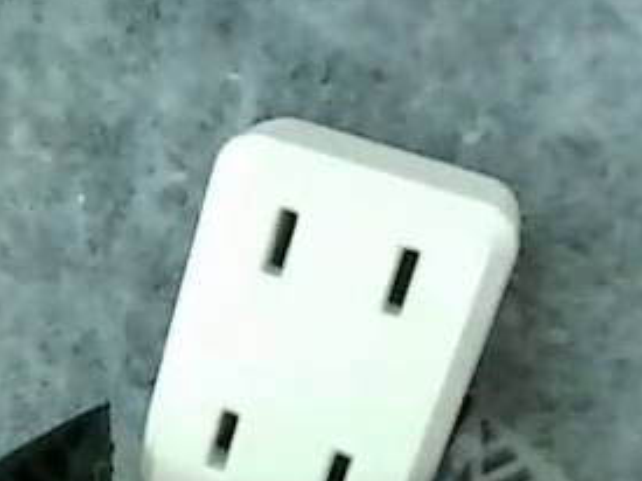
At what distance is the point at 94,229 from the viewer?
0.12 meters

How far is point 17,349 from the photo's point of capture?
0.13 metres

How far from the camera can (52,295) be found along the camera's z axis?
0.12 m

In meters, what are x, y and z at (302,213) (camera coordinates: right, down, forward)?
(-0.002, -0.003, 0.102)

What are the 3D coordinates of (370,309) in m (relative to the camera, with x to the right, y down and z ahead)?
(0.005, 0.007, 0.103)

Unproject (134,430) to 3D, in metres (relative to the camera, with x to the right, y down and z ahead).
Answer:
(-0.023, 0.023, 0.127)

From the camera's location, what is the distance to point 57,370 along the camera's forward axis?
126 millimetres

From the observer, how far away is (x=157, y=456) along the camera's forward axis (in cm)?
10.9

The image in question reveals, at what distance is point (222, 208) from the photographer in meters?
0.10

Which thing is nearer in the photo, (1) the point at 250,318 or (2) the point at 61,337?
(1) the point at 250,318

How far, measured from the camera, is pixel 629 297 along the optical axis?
0.12m

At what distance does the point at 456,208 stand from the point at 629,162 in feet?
0.09

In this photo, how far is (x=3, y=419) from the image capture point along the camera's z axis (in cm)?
12.8

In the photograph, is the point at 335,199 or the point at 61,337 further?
the point at 61,337

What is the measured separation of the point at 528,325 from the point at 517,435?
14 mm

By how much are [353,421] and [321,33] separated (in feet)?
0.14

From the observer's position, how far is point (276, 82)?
0.384 ft

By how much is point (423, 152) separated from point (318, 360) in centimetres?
2.8
